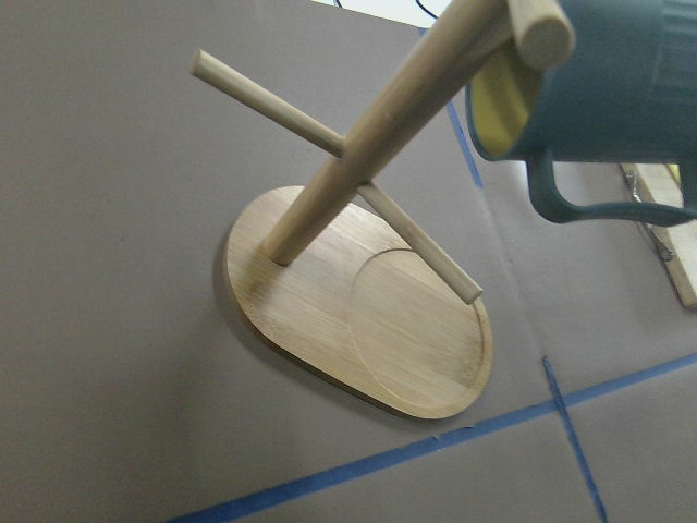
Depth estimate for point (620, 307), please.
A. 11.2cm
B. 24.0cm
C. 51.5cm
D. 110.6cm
C
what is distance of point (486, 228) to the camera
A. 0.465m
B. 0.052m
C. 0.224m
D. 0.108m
A
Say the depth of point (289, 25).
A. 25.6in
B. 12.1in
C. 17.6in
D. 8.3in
C
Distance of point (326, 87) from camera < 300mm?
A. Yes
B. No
B
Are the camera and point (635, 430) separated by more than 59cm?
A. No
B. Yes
A
